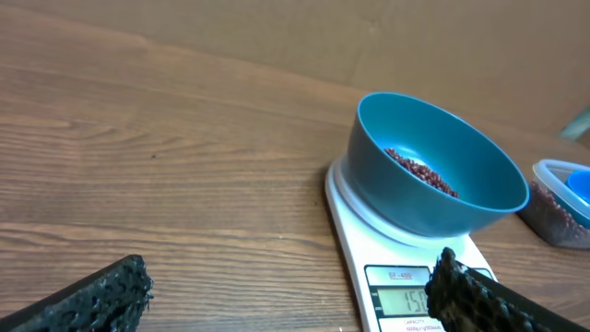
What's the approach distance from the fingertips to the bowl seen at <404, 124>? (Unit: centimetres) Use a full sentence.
Along where the gripper points, the separation between its tips and the bowl seen at <404, 124> is 26.7 centimetres.
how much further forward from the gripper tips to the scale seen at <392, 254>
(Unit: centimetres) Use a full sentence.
The approach-axis offset between the TCP and the scale seen at <392, 254> is 13.3 centimetres.
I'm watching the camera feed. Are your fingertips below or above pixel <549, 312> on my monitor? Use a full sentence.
The fingertips appear above pixel <549, 312> in the image.
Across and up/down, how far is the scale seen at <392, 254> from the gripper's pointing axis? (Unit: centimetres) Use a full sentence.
The gripper should go 8.6 centimetres to the right and 11.3 centimetres down.
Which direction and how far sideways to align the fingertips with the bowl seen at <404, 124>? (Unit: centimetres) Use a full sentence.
For the fingers to line up with the bowl seen at <404, 124>, the hand should shift 12.7 centimetres to the right.
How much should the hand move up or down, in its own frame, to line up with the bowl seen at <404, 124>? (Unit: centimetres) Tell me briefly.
Go 3.8 centimetres down.
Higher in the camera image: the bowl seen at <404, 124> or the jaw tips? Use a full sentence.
In the camera image, the bowl seen at <404, 124> appears higher than the jaw tips.
